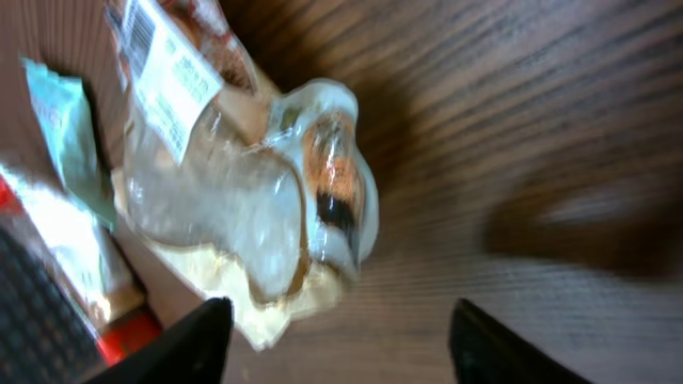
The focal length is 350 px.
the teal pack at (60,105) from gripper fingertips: 0.258 m.
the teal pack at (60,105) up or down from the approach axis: Up.
